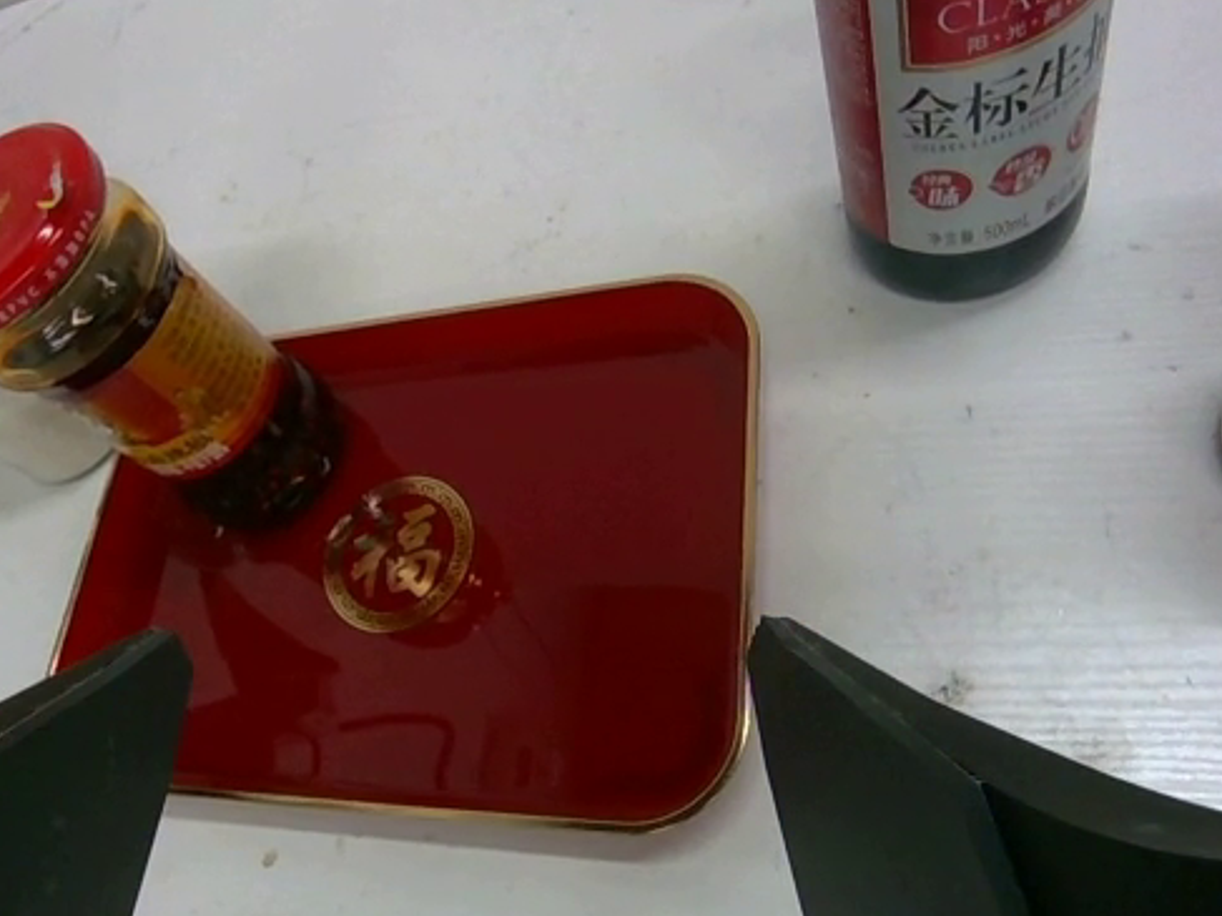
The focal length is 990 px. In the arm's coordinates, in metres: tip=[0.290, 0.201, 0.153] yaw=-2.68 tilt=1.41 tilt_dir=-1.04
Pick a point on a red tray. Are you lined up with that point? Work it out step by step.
Red tray: at (570, 696)
Spot straight below the gripper: (677, 814)
Offset right in the picture: about -0.030 m
Offset up in the picture: about 0.039 m
Picture right, in the arm's axes = (cos(yaw), sin(yaw)) = (cos(-2.68), sin(-2.68)) = (-0.895, -0.445)
Picture up, in the arm's axes = (-sin(yaw), cos(yaw)) = (0.445, -0.895)
Move = offset right * picture right + offset up * picture up = -0.030 * (-0.895, -0.445) + 0.039 * (0.445, -0.895) = (0.044, -0.022) m
Goal = tip + move = (0.290, 0.201) + (0.044, -0.022) = (0.334, 0.179) m
Length of the move = sqrt(0.044^2 + (-0.022)^2) = 0.049 m
Lined up (within 0.02 m)? 0.049 >= 0.02, so no
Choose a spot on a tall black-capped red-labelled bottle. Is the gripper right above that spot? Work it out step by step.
Tall black-capped red-labelled bottle: at (964, 18)
Spot straight below the gripper: (677, 814)
Offset right in the picture: about 0.100 m
Offset up in the picture: about 0.132 m
Picture right, in the arm's axes = (cos(yaw), sin(yaw)) = (cos(-2.68), sin(-2.68)) = (-0.895, -0.445)
Picture up, in the arm's axes = (-sin(yaw), cos(yaw)) = (0.445, -0.895)
Move = offset right * picture right + offset up * picture up = 0.100 * (-0.895, -0.445) + 0.132 * (0.445, -0.895) = (-0.031, -0.163) m
Goal = tip + move = (0.290, 0.201) + (-0.031, -0.163) = (0.259, 0.038) m
Length of the move = sqrt((-0.031)^2 + (-0.163)^2) = 0.166 m
Lined up (within 0.02 m)? 0.166 >= 0.02, so no
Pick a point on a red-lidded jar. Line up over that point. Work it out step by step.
Red-lidded jar: at (38, 264)
Spot straight below the gripper: (677, 814)
Offset right in the picture: about -0.114 m
Offset up in the picture: about 0.119 m
Picture right, in the arm's axes = (cos(yaw), sin(yaw)) = (cos(-2.68), sin(-2.68)) = (-0.895, -0.445)
Picture up, in the arm's axes = (-sin(yaw), cos(yaw)) = (0.445, -0.895)
Move = offset right * picture right + offset up * picture up = -0.114 * (-0.895, -0.445) + 0.119 * (0.445, -0.895) = (0.155, -0.056) m
Goal = tip + move = (0.290, 0.201) + (0.155, -0.056) = (0.445, 0.145) m
Length of the move = sqrt(0.155^2 + (-0.056)^2) = 0.165 m
Already lined up (within 0.02 m)? 0.165 >= 0.02, so no
